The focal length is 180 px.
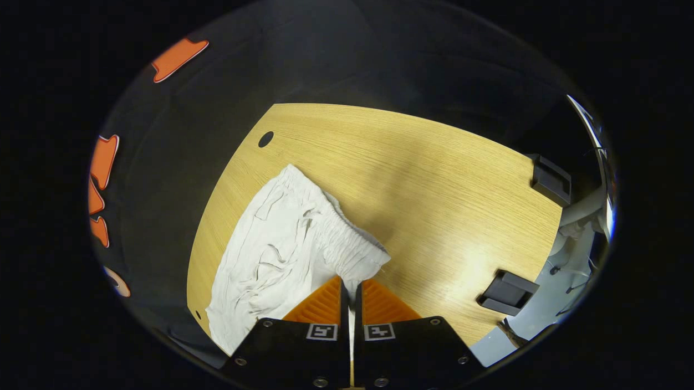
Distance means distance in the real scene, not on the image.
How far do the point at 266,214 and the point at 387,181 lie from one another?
0.220 metres

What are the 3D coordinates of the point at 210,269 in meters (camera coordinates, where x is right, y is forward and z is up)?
(-0.377, 0.336, -0.227)

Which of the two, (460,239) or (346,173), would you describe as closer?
(460,239)

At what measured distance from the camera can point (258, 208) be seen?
311 mm

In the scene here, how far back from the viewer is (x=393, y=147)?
0.269 m

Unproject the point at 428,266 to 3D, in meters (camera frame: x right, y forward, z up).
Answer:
(0.102, 0.187, -0.100)

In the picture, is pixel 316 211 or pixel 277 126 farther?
pixel 277 126

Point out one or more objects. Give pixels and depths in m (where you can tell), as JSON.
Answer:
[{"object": "table", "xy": [436, 180], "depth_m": 0.224}, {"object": "gathered waistband", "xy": [347, 247]}, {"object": "trousers", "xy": [280, 247], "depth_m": 0.265}]

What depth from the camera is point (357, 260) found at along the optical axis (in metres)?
0.142

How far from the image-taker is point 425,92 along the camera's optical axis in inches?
23.74

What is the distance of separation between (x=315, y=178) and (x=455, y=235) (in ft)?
0.783

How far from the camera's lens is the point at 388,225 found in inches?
8.93

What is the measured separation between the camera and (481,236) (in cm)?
17.2

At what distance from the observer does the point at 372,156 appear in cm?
27.6

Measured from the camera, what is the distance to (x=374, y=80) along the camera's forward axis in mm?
533

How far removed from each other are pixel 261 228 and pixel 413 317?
11.65 inches

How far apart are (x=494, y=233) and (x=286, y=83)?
0.681m

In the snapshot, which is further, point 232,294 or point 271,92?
point 271,92
